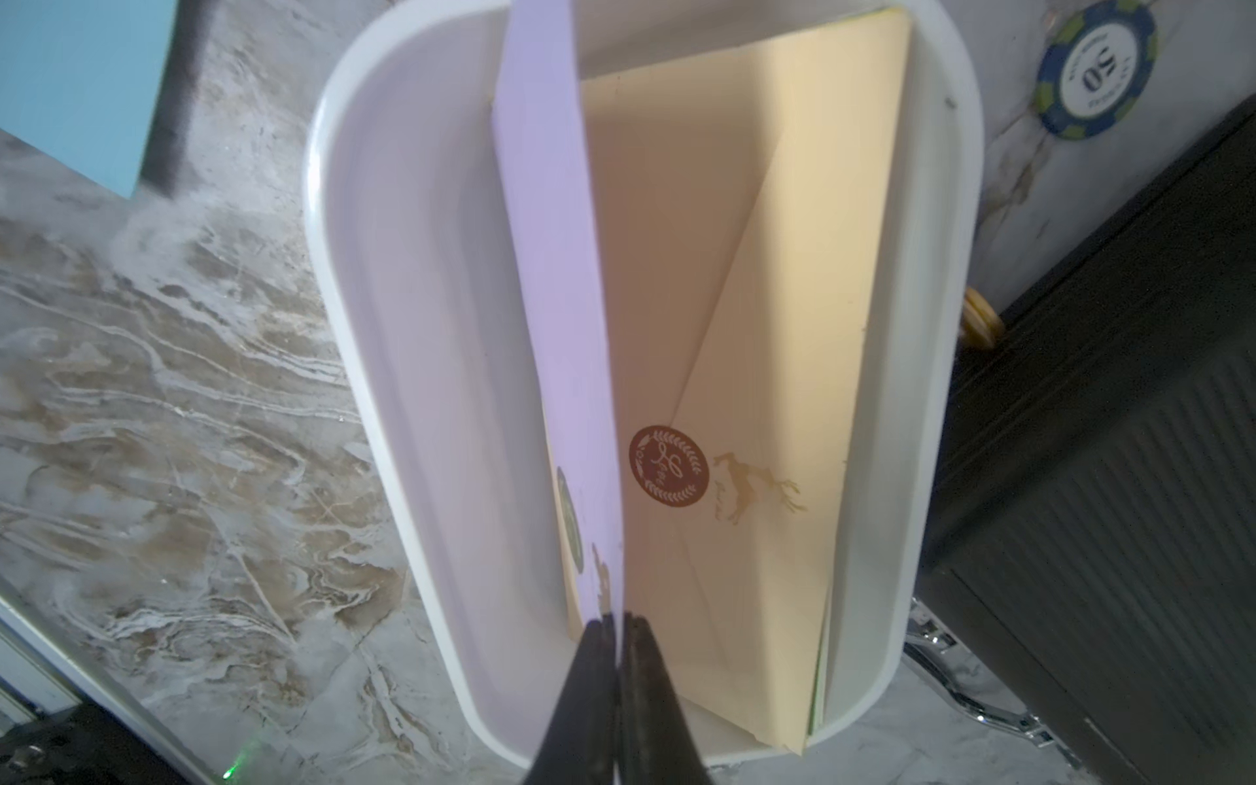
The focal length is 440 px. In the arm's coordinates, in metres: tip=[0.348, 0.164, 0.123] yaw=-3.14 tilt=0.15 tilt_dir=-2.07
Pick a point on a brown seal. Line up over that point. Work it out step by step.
Brown seal: at (664, 456)
Going straight down, the gripper lands at: (604, 428)
Error right in the image ≈ 0.018 m
Error up in the image ≈ 0.015 m (measured in the arm's xy plane; from this camera angle, the point appears below the landing spot)
Image right, in the arm's axes = (cos(yaw), sin(yaw)) = (cos(-3.14), sin(-3.14)) = (-1.000, -0.002)
Image up, in the arm's axes = (-sin(yaw), cos(yaw)) = (0.002, -1.000)
Move = error right × image right + error up × image up = 0.018 × (-1.000, -0.002) + 0.015 × (0.002, -1.000) = (-0.018, -0.015) m
Goal = tip + move = (0.348, 0.164) + (-0.018, -0.015) = (0.330, 0.149) m
Length of the move = √((-0.018)² + (-0.015)²) = 0.023 m
Already lined up (within 0.02 m)? 0.023 ≥ 0.02, so no
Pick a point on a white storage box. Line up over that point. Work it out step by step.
White storage box: at (407, 91)
Going straight down, the gripper lands at: (604, 428)
Error right in the image ≈ -0.049 m
Error up in the image ≈ 0.108 m
Image right, in the arm's axes = (cos(yaw), sin(yaw)) = (cos(-3.14), sin(-3.14)) = (-1.000, -0.002)
Image up, in the arm's axes = (-sin(yaw), cos(yaw)) = (0.002, -1.000)
Move = error right × image right + error up × image up = -0.049 × (-1.000, -0.002) + 0.108 × (0.002, -1.000) = (0.049, -0.108) m
Goal = tip + move = (0.348, 0.164) + (0.049, -0.108) = (0.397, 0.056) m
Length of the move = √(0.049² + (-0.108)²) = 0.119 m
Already lined up (within 0.02 m)? 0.119 ≥ 0.02, so no
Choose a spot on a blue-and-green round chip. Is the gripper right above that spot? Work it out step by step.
Blue-and-green round chip: at (1101, 53)
Going straight down, the gripper lands at: (604, 428)
Error right in the image ≈ 0.176 m
Error up in the image ≈ 0.135 m
Image right, in the arm's axes = (cos(yaw), sin(yaw)) = (cos(-3.14), sin(-3.14)) = (-1.000, -0.002)
Image up, in the arm's axes = (-sin(yaw), cos(yaw)) = (0.002, -1.000)
Move = error right × image right + error up × image up = 0.176 × (-1.000, -0.002) + 0.135 × (0.002, -1.000) = (-0.176, -0.135) m
Goal = tip + move = (0.348, 0.164) + (-0.176, -0.135) = (0.172, 0.029) m
Length of the move = √((-0.176)² + (-0.135)²) = 0.222 m
Lined up (within 0.02 m)? 0.222 ≥ 0.02, so no
